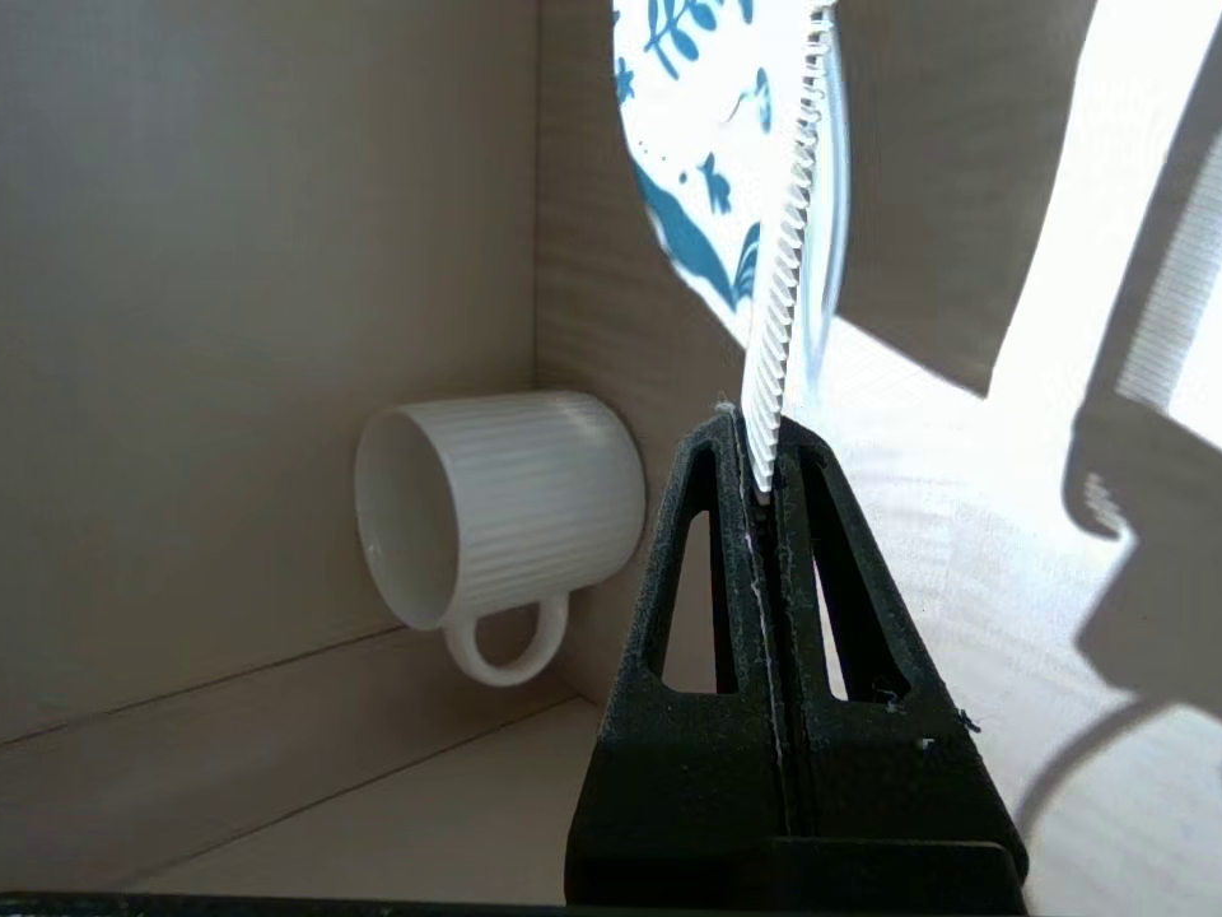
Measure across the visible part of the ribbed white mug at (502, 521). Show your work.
Actual span ~ 12.6 cm
Endpoints: (491, 396), (518, 684)
Apparent span = sqrt((518 - 491)**2 + (684 - 396)**2) = 289 px
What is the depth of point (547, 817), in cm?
33.4
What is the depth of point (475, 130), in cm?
36.7
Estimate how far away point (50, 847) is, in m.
0.281
